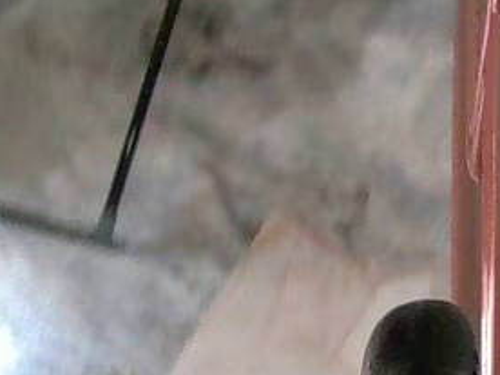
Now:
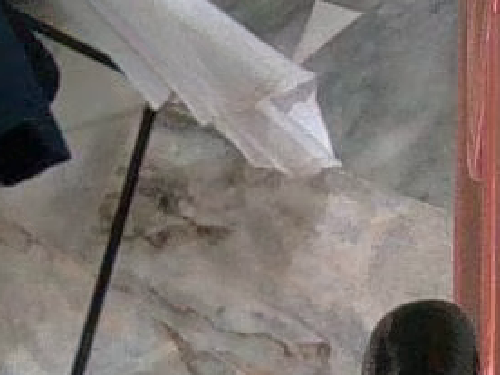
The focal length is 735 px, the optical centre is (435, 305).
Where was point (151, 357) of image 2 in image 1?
[186, 190]
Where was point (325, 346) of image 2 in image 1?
[364, 193]
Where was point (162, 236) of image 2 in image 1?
[203, 67]
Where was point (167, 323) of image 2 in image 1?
[204, 157]
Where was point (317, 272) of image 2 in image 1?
[362, 115]
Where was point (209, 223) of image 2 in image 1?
[253, 56]
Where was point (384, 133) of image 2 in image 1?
out of view
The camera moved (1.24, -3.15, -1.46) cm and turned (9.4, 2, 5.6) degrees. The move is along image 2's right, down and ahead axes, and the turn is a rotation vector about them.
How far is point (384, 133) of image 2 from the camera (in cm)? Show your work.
In image 1: out of view, so can't triangulate
Estimated depth ≈ 101.2 cm
